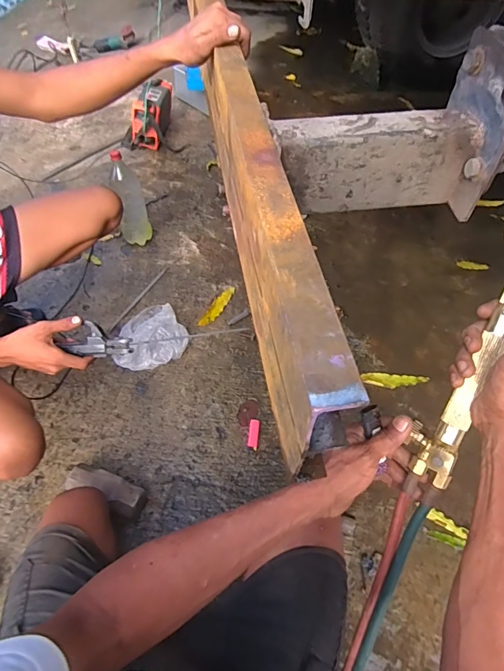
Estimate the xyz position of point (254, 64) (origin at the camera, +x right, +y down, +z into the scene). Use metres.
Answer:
(0.012, -1.414, 2.104)

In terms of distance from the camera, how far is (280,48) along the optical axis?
229.5 cm

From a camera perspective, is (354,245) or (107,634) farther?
(354,245)

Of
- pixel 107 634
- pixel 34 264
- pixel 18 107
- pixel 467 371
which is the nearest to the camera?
pixel 107 634

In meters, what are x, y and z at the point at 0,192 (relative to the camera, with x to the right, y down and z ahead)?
(-0.949, -0.542, 1.528)

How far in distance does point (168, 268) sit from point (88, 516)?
79.3 cm

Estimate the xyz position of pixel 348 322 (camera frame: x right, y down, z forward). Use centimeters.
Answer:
(28.5, -3.8, 118.8)

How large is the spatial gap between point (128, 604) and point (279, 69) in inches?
95.80

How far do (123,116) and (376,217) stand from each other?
3.948 ft

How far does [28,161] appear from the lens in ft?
5.616

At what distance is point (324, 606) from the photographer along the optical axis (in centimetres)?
53.0

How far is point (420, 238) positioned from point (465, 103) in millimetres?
1068

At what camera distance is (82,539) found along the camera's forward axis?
2.044ft

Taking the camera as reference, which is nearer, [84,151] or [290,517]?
[290,517]

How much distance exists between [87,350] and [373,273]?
0.969m

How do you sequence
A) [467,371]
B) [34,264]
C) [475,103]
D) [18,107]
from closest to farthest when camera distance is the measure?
[467,371] < [475,103] < [18,107] < [34,264]

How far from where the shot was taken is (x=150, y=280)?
1.243 metres

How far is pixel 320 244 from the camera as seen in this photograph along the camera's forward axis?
139.3 cm

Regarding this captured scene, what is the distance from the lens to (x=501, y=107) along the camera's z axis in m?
0.409

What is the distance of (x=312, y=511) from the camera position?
1.389ft

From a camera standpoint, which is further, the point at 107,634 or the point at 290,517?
the point at 290,517

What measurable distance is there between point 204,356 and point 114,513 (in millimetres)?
442

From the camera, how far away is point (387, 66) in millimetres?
2029
